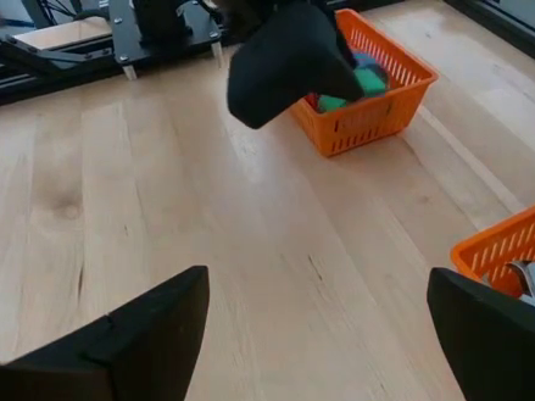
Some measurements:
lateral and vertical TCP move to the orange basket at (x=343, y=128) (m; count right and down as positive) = [+0.036, -0.012]
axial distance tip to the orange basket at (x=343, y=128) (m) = 0.232
